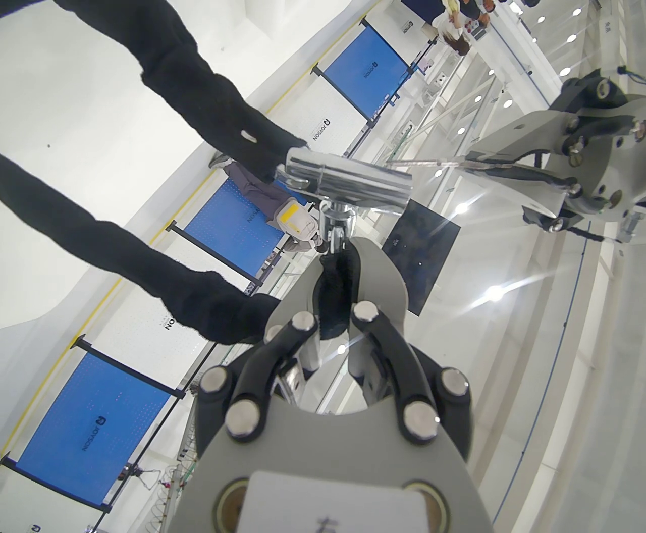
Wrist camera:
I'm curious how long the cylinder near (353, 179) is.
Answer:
2.0 inches
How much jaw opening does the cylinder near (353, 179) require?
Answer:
0.6 inches
